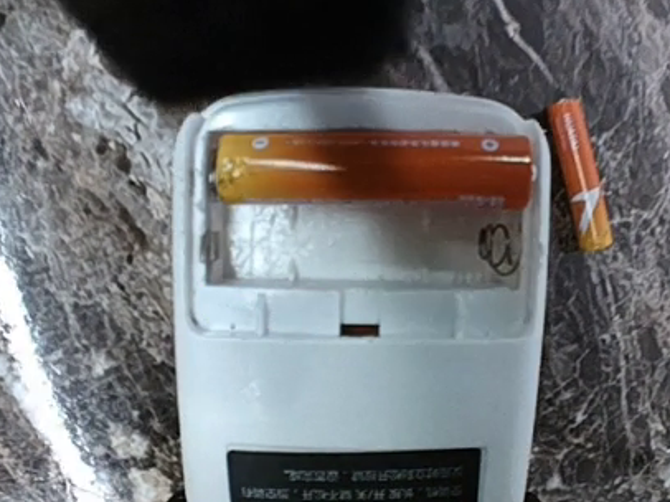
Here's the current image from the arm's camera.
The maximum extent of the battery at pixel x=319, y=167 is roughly 4 cm.
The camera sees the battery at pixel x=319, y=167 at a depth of 8 cm.
